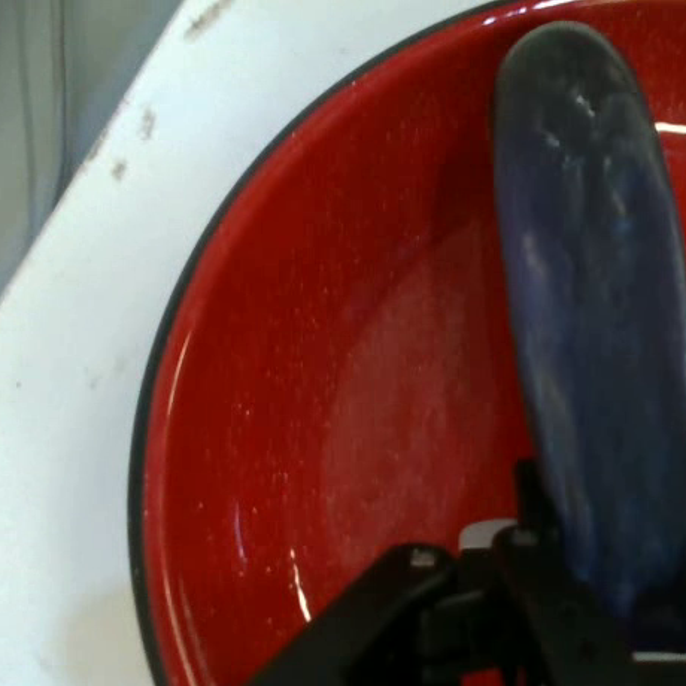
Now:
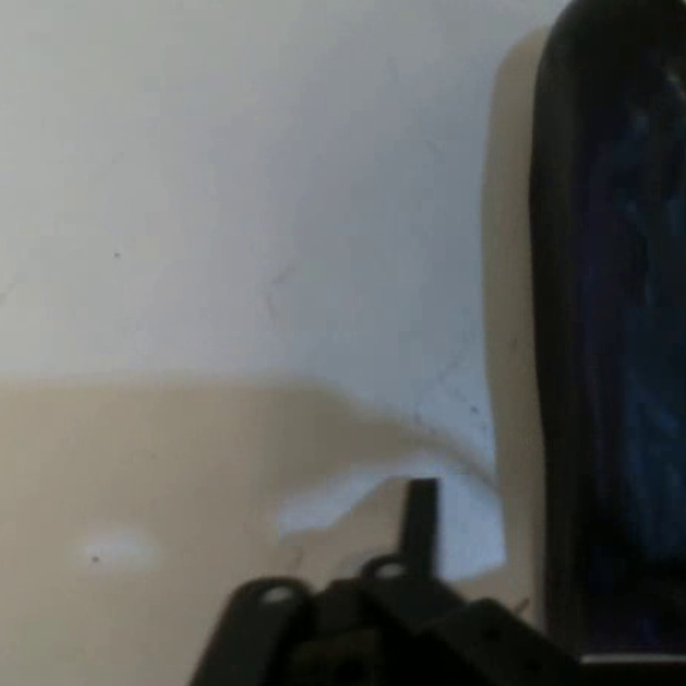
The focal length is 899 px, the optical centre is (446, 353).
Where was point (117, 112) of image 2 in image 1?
out of view
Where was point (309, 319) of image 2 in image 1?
out of view
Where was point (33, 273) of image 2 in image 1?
out of view
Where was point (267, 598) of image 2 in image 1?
on the gripper
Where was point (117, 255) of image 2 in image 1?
out of view
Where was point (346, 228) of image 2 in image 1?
out of view
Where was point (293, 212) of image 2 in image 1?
out of view
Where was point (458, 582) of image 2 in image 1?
out of view
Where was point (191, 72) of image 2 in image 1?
out of view
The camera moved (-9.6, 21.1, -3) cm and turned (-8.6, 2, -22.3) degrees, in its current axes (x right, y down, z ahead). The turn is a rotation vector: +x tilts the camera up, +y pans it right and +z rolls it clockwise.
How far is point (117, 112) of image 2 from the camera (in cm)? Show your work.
Match in image 1: out of view, so can't triangulate
Depth by eye ≈ 21.3 cm
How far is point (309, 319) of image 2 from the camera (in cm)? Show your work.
Match in image 1: out of view, so can't triangulate
Depth by eye ≈ 21.1 cm
